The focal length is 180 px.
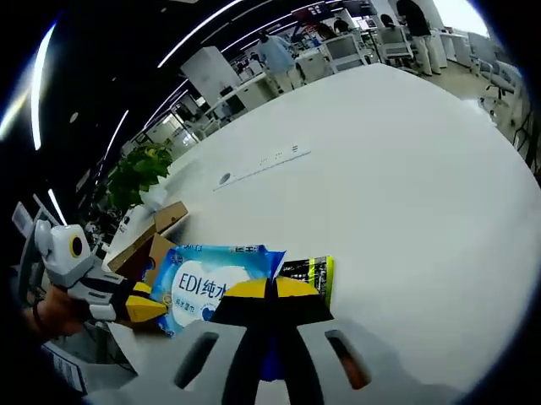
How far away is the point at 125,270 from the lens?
1.131ft

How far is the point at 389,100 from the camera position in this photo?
329 mm

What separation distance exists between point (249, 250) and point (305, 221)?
0.448 feet

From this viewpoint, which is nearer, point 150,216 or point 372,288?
point 372,288

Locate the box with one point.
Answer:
(145, 240)

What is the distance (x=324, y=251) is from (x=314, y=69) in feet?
9.134

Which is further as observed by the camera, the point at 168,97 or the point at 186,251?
the point at 168,97

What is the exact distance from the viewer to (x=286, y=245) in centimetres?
24.5

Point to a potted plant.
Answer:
(135,173)

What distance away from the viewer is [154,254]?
0.267m

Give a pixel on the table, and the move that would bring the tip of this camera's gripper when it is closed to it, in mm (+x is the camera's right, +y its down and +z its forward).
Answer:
[406, 169], offset (190, -101, 80)

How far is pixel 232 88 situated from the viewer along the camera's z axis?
438.2 centimetres

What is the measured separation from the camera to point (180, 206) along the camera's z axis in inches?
16.91

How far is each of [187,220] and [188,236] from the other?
0.069 metres

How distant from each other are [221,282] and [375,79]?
0.706 meters

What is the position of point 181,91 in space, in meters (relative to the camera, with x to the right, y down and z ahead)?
(-2.978, -3.584, 4.546)

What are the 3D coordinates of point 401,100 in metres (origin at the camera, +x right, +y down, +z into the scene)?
(0.324, -0.248, 0.305)

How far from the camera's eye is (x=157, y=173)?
0.644 metres

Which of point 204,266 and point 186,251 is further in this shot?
point 186,251

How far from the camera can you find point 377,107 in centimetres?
33.6
